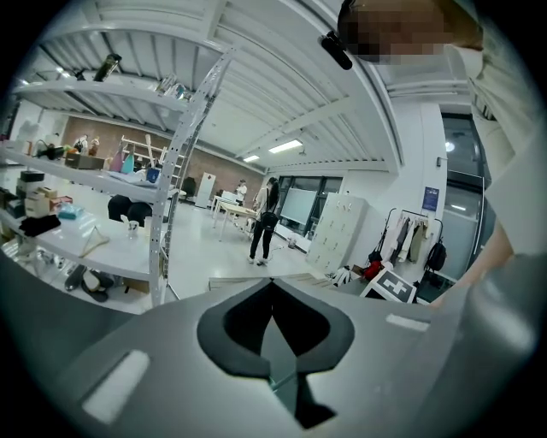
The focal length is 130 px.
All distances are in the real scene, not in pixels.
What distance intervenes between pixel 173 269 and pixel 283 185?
187.71 inches

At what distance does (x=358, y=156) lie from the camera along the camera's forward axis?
8.781 ft

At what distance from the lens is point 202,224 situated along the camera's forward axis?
3330 millimetres

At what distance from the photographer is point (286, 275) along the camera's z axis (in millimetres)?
2224

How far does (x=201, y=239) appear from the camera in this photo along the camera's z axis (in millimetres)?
2459

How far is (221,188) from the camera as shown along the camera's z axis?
5452 mm

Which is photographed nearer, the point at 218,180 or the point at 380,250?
the point at 380,250

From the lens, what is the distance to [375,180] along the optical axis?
257.9 centimetres

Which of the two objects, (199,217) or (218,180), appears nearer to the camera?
(199,217)

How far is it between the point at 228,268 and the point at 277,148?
9.604 ft

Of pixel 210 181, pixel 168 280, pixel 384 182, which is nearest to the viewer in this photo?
pixel 168 280

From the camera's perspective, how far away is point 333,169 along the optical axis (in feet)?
11.608

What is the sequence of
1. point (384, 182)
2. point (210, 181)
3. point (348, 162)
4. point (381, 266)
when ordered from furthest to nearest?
point (210, 181) → point (348, 162) → point (384, 182) → point (381, 266)

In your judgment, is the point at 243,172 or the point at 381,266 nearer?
the point at 381,266

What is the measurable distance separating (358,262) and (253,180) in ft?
16.679

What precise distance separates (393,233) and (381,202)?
0.866 metres

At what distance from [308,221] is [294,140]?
105.84 inches

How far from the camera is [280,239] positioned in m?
4.564

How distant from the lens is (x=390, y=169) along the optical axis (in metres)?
2.123

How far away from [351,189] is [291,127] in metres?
2.141

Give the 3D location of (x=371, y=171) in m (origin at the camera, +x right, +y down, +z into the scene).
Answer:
(2.440, -1.132, 2.678)

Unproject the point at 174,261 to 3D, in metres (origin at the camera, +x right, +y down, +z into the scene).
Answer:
(-1.373, 0.621, 1.494)

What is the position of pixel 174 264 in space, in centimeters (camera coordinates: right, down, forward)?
(-132.2, 64.3, 142.9)
